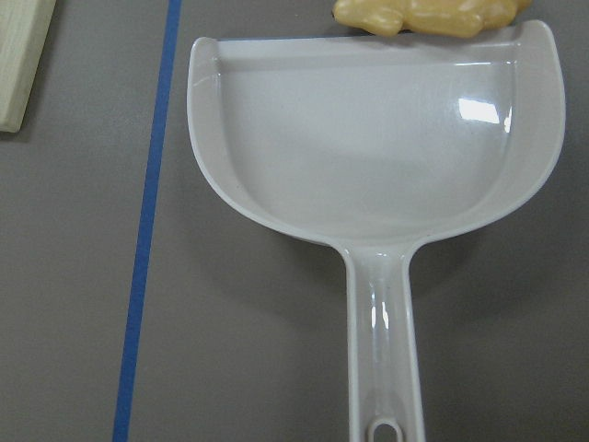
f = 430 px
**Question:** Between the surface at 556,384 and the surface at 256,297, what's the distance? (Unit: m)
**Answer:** 0.188

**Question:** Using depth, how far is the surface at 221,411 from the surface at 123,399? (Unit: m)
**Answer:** 0.064

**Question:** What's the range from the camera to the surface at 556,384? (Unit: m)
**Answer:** 0.253

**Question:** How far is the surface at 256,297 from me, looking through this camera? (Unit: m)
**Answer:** 0.280

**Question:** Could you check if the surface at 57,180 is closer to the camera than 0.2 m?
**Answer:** No.

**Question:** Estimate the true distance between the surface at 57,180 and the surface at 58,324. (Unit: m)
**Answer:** 0.103

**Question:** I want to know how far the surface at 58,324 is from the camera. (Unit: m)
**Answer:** 0.288

